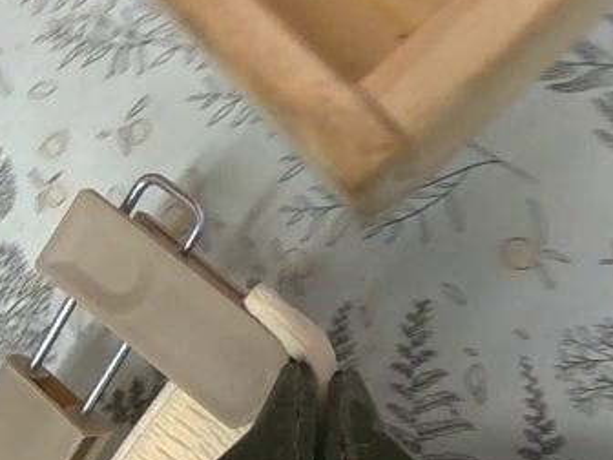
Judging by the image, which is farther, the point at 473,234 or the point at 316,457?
the point at 473,234

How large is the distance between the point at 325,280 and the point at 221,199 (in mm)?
35

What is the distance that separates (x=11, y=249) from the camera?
0.714 feet

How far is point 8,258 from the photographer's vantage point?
218mm

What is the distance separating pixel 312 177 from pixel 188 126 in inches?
1.44

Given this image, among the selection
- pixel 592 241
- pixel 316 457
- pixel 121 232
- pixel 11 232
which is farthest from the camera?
pixel 11 232

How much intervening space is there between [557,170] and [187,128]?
0.317 ft

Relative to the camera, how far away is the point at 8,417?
6.61 inches

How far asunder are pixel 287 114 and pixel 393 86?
0.02m

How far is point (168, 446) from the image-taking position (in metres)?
0.16

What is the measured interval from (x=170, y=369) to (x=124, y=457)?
2.4cm

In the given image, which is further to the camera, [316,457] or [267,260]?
[267,260]

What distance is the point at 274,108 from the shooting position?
15.6 cm

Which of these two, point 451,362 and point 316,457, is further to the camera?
point 451,362

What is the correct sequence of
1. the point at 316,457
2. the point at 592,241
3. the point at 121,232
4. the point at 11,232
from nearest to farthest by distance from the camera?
1. the point at 316,457
2. the point at 121,232
3. the point at 592,241
4. the point at 11,232

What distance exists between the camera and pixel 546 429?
0.19 meters

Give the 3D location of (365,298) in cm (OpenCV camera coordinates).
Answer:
(1.5, 1.8, 20.2)

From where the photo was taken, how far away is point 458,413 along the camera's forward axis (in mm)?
194

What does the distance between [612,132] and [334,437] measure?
12.9 cm

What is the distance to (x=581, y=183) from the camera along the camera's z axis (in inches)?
7.76

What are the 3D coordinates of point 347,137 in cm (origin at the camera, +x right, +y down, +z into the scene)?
(0.8, -1.7, 15.1)

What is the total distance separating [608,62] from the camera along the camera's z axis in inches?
7.88

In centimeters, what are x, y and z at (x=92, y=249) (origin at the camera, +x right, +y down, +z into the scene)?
(-4.2, 0.4, 15.8)
